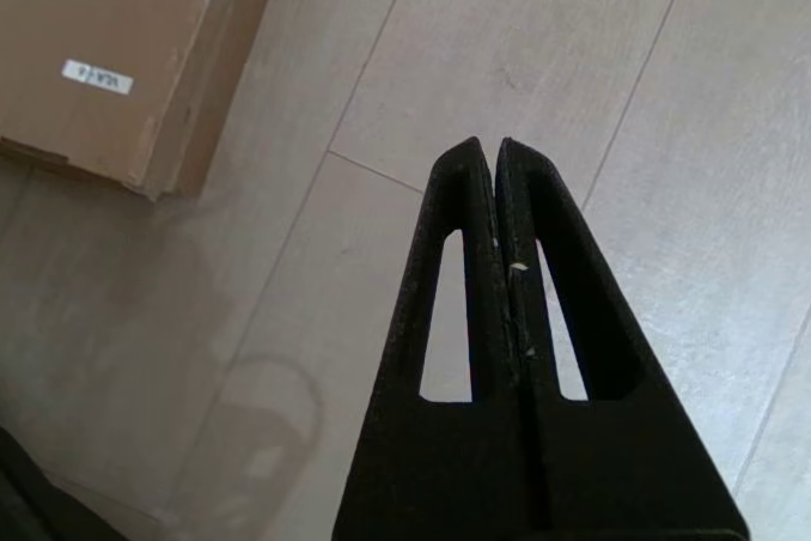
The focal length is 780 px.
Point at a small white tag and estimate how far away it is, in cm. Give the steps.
Location: (81, 72)
Edges: (64, 67), (131, 86)
Apparent size = sqrt((131 - 64)**2 + (86 - 67)**2) = 70 px
True size ~ 4.1 cm
Distance = focal length * true size / apparent size = 780 * 4.1 / 70 = 45.7 cm
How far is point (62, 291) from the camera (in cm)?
59.0
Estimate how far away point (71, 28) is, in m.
0.451
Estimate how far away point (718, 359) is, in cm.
59.8
